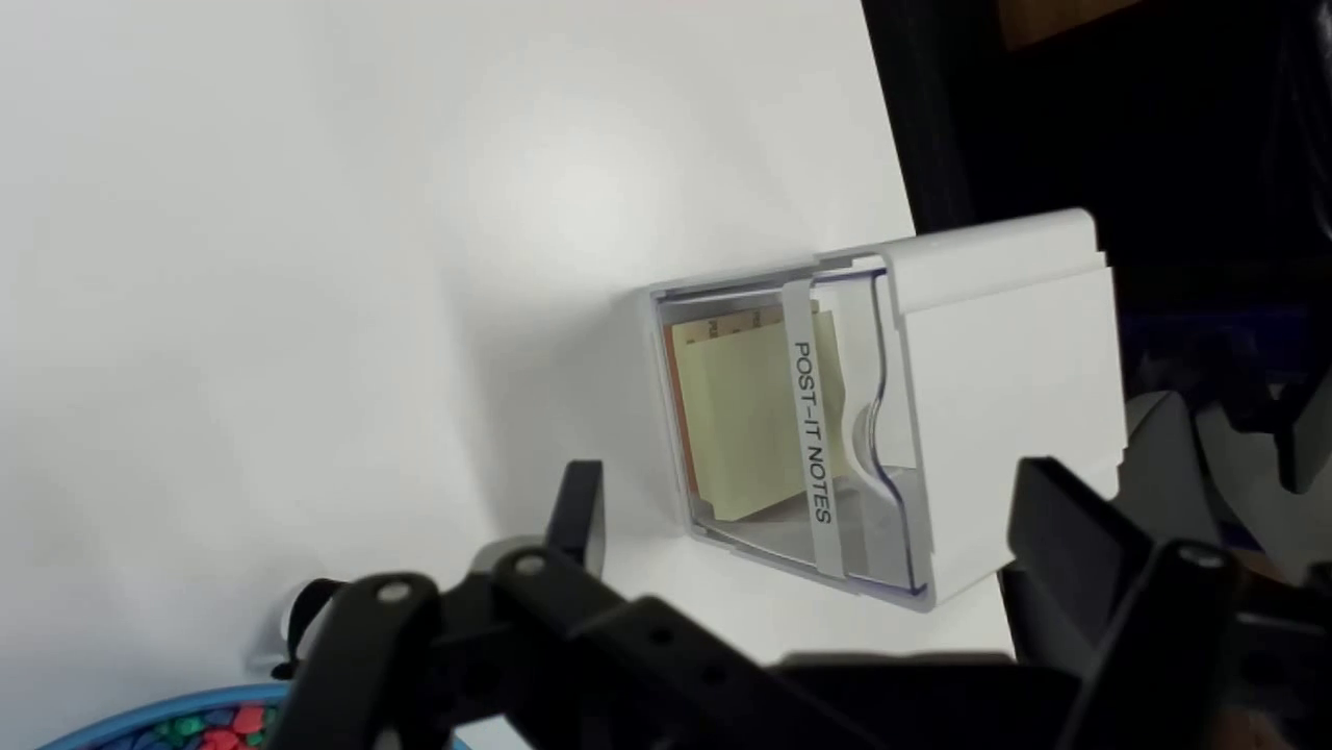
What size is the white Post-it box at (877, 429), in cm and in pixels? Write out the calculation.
Actual span ≈ 17.9 cm
Opposite edges: (674, 465), (1120, 387)
Span in pixels = sqrt((1120 - 674)^2 + (465 - 387)^2) = 453 px
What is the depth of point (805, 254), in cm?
38.5
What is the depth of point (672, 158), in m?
0.337
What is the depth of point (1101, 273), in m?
0.282
